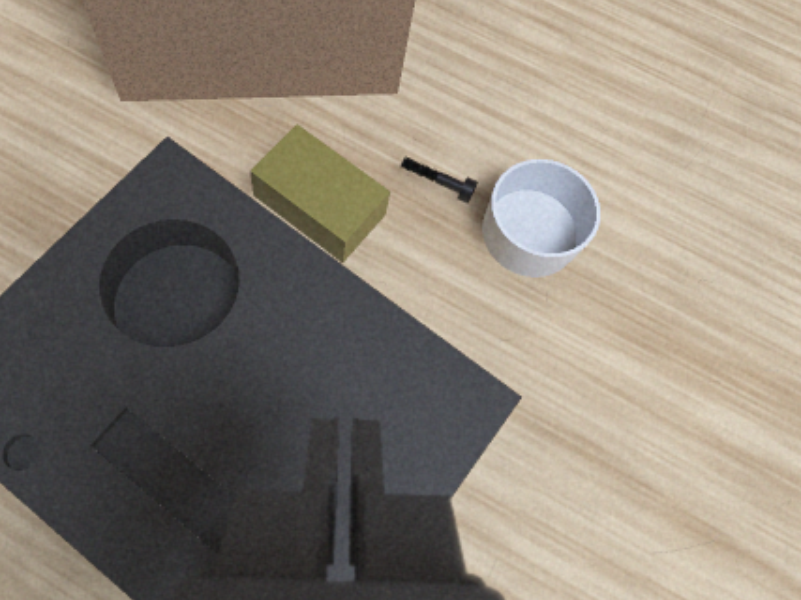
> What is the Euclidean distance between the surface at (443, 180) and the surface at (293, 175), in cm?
7 centimetres
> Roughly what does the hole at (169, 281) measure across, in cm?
5 centimetres
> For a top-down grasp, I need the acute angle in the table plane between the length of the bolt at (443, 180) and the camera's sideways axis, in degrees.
24 degrees
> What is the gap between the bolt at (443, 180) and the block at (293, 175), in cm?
2 centimetres
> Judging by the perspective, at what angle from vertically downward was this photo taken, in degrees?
22 degrees
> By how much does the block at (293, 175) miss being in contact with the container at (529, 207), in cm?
4 centimetres
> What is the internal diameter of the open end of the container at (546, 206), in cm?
4 centimetres
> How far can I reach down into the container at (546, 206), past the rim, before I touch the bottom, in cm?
2 centimetres
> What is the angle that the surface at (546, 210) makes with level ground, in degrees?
0 degrees
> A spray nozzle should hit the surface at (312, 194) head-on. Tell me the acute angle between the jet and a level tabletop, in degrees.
90 degrees
